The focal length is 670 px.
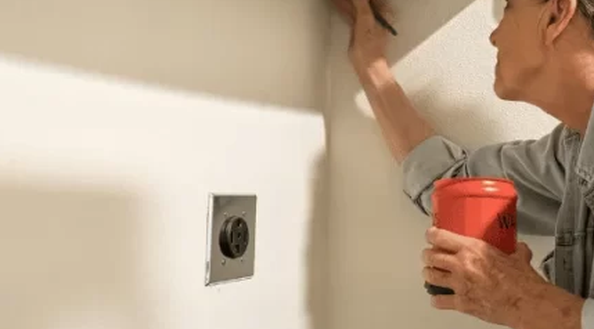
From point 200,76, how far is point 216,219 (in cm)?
17

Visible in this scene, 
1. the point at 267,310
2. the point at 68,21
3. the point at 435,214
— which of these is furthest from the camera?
the point at 267,310

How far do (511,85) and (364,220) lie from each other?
349mm

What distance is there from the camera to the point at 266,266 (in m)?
0.95

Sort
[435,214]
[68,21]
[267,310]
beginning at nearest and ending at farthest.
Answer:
1. [68,21]
2. [435,214]
3. [267,310]

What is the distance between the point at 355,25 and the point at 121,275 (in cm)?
58

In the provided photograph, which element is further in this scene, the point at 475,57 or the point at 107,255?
the point at 475,57

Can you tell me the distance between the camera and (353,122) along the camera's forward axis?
1.10 meters

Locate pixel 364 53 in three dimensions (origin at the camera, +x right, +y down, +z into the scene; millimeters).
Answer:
(109, -179, 1070)

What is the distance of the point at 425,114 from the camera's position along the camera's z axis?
105 cm

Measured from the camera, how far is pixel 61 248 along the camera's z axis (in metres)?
0.61

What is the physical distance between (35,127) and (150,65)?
0.54ft

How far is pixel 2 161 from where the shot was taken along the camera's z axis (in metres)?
0.55

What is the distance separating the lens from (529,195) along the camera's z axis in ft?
3.11

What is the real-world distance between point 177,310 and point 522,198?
505mm

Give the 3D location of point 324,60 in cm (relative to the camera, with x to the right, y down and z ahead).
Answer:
(5, -17, 112)

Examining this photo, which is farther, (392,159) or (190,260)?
(392,159)

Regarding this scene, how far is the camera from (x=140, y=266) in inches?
27.9

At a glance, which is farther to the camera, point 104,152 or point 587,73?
point 587,73

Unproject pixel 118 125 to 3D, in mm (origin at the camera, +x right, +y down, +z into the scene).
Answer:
(-172, -39, 678)

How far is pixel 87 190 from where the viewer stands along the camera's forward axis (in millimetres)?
637

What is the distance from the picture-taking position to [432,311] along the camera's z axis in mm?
1033

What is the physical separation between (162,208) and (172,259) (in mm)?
60
